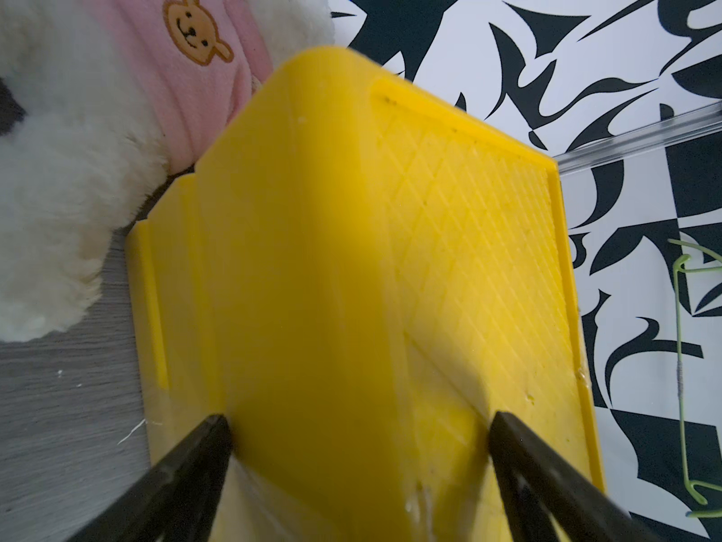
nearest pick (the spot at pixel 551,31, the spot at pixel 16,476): the spot at pixel 16,476
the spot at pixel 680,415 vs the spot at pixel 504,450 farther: the spot at pixel 680,415
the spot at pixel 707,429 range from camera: 527 millimetres
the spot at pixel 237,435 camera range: 97 millimetres
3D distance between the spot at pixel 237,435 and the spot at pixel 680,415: 772 millimetres
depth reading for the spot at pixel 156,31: 157 millimetres
